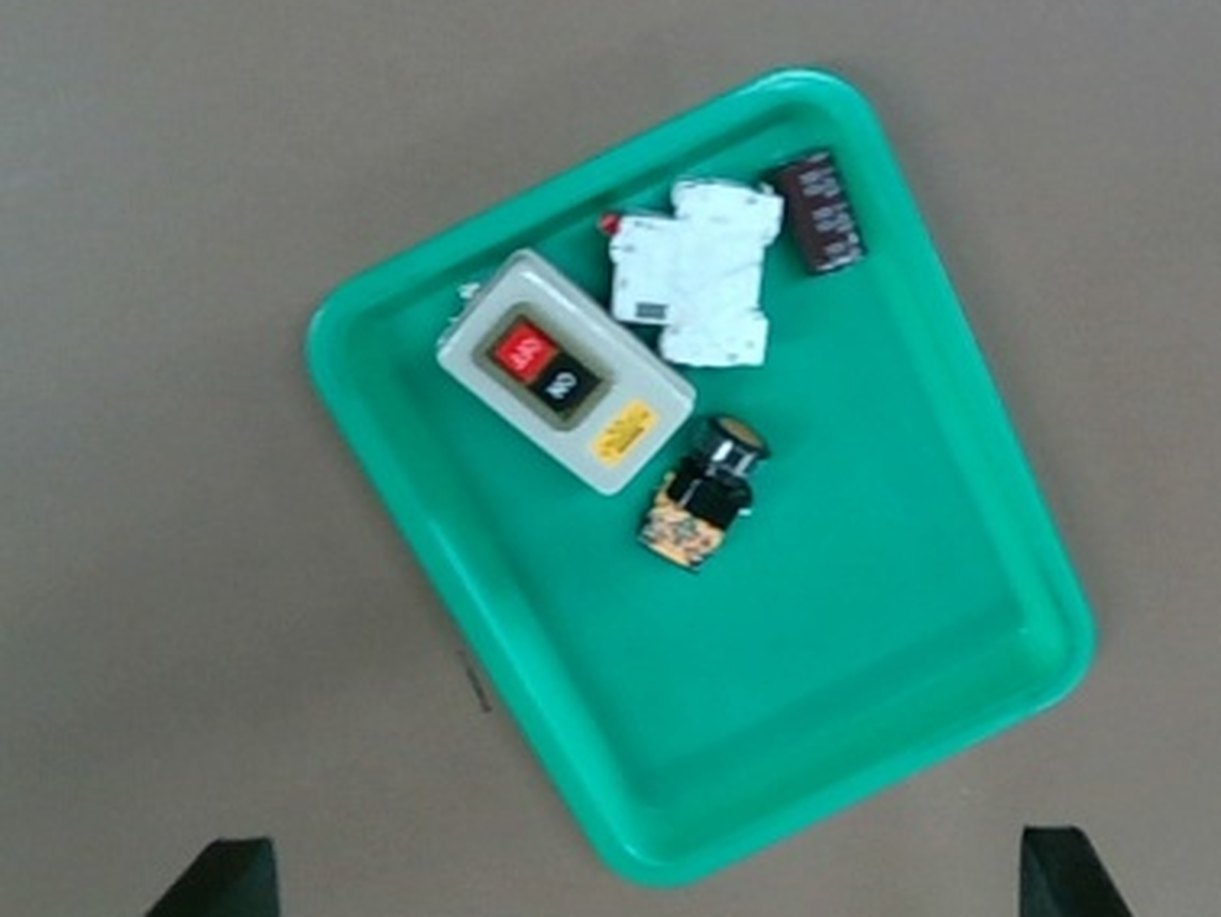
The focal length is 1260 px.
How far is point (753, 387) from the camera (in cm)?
58.4
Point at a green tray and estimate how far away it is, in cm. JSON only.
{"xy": [889, 614], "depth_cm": 62.1}
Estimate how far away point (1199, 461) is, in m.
0.624
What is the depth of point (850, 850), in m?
0.657
